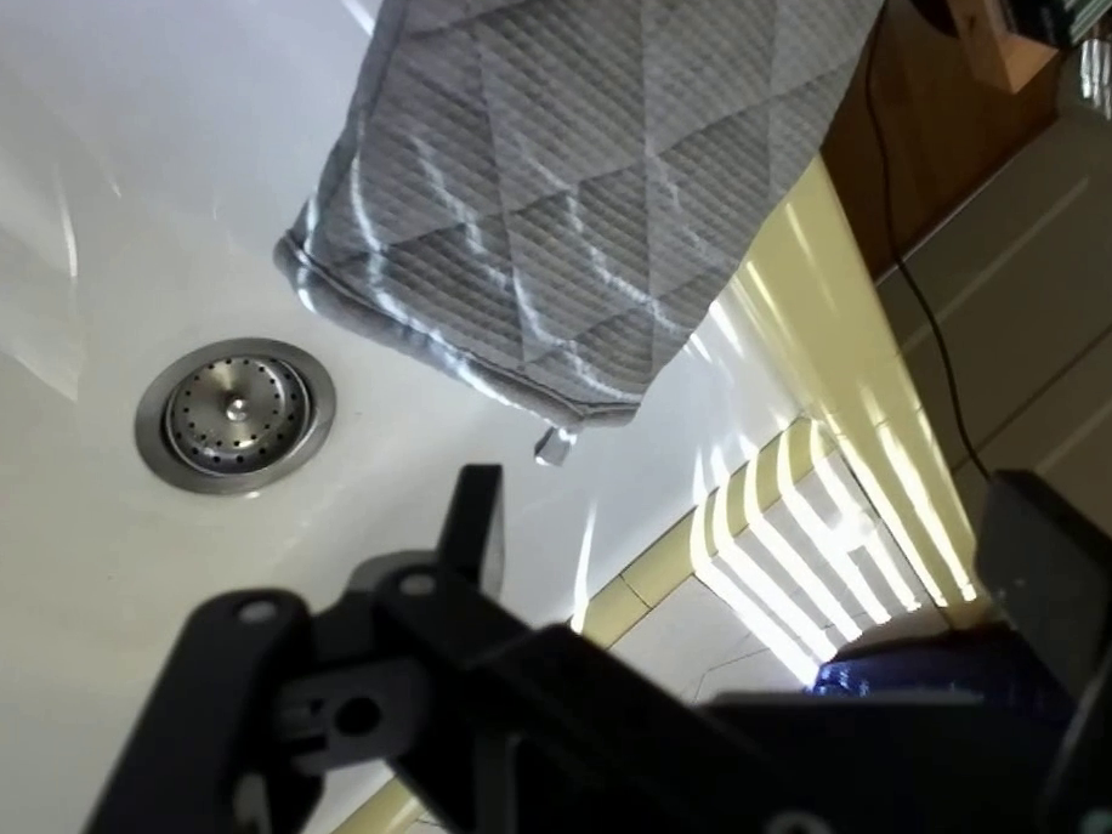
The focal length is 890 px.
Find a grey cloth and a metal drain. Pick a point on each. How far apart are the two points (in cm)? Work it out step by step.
Grey cloth: pixel (597, 97), depth ~ 23.8 cm
Metal drain: pixel (237, 410), depth ~ 51.9 cm
Difference across the image ~ 21.9 cm
Depth difference = 51.9 - 23.8 = 28.1 cm
Straight-line distance = sqrt(difference across the image**2 + depth difference**2) = sqrt(21.9**2 + 28.1**2) = 35.6 cm
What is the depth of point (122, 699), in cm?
57.5
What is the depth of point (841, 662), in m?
0.668
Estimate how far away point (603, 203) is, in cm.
25.8
